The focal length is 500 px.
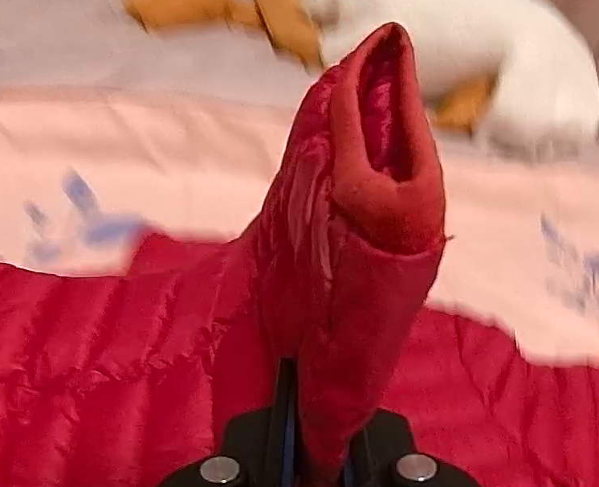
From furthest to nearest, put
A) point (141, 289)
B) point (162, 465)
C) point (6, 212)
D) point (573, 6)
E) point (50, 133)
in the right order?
point (573, 6)
point (50, 133)
point (6, 212)
point (141, 289)
point (162, 465)

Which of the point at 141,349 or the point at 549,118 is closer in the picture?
the point at 141,349

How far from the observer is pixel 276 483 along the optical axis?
0.074 metres

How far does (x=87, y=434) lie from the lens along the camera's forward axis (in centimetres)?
24.8

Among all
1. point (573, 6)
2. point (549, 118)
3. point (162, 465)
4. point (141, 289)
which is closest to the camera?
point (162, 465)

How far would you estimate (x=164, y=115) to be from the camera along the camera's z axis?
50.0cm

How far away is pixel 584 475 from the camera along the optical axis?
0.998ft

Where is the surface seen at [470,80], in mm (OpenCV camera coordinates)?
(236, -226, 632)

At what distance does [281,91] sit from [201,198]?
0.179m

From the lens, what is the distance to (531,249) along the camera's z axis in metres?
0.587

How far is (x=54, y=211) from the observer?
1.413ft

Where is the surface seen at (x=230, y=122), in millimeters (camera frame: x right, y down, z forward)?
(-75, -129, 517)

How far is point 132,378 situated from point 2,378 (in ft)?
0.273

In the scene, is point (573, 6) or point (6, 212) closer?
point (6, 212)

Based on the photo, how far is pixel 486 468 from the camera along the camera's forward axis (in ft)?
0.971

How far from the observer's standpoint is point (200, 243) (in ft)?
1.322

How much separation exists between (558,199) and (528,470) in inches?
18.30

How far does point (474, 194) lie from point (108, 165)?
0.442 metres

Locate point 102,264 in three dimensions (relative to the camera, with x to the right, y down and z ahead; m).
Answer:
(-0.169, 0.018, 0.400)

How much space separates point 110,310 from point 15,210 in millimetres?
188

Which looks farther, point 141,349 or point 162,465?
point 141,349

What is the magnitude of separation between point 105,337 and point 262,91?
0.369 m

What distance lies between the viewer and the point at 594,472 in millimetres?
308
